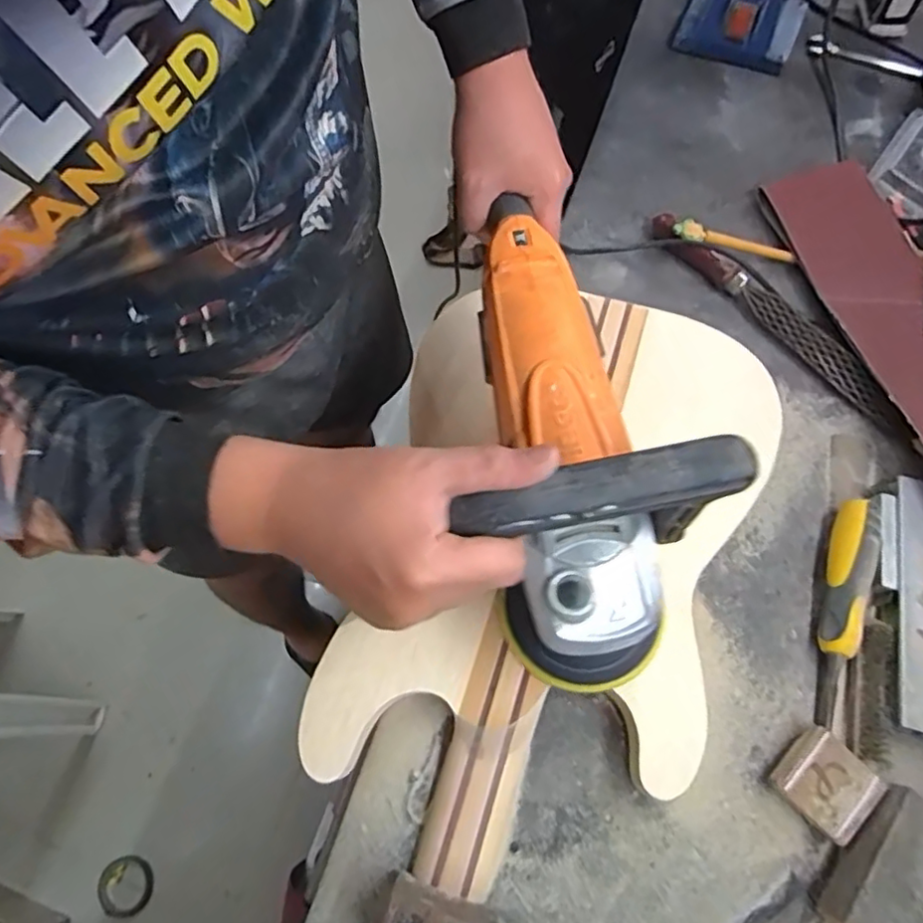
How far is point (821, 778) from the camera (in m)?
0.42
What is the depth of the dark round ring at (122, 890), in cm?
108.1
